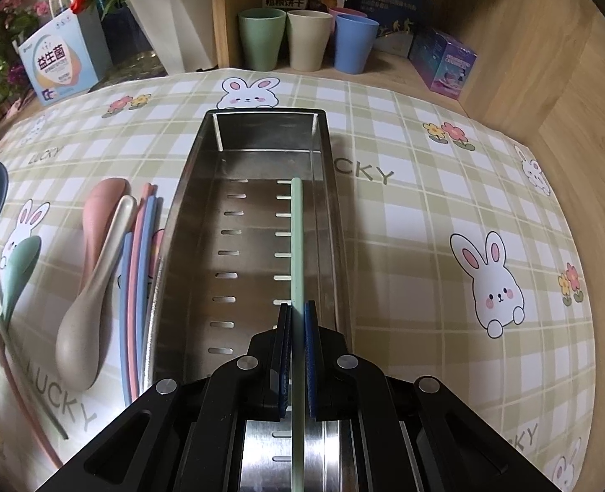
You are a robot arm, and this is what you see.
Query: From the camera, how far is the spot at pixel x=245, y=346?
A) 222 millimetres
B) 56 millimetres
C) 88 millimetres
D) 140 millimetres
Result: D
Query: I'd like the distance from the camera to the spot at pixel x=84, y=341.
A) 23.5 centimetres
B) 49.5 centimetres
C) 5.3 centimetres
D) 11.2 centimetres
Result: D
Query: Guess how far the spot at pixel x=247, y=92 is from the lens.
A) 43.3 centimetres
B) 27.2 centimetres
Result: B
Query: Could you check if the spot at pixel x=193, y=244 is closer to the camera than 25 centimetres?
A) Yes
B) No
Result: A
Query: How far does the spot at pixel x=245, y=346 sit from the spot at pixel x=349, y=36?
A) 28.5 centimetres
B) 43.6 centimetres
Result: B
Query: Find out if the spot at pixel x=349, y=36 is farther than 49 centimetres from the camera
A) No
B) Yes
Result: A
